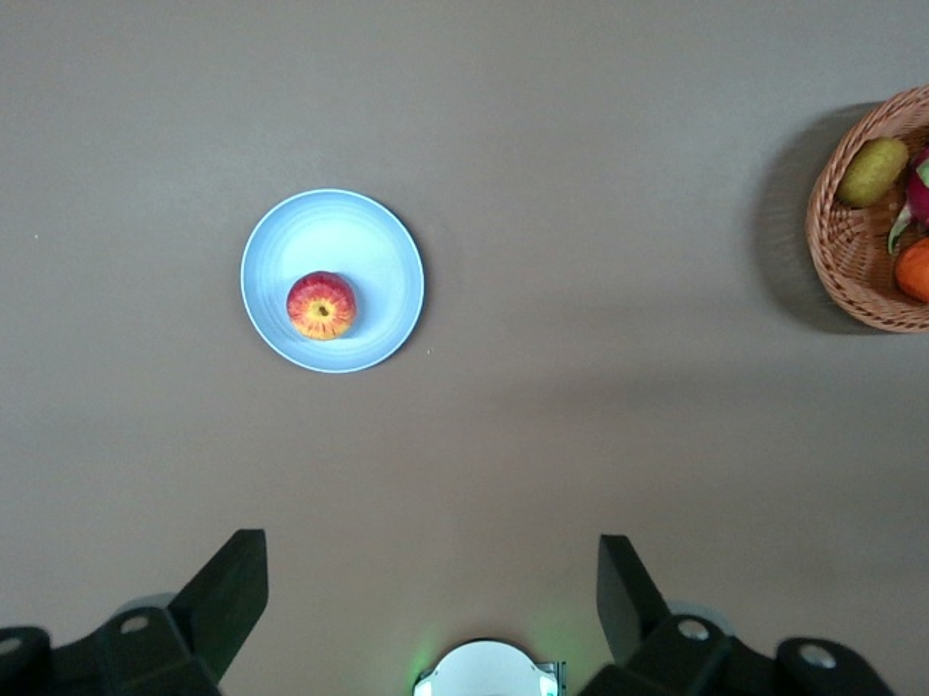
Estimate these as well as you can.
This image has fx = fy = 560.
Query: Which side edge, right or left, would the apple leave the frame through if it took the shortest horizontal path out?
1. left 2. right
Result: 1. left
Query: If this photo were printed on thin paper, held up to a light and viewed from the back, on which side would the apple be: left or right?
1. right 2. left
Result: 1. right
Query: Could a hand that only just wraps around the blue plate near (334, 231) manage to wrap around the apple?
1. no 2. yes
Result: 2. yes
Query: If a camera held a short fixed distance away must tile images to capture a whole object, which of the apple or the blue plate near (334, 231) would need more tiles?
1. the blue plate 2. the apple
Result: 1. the blue plate
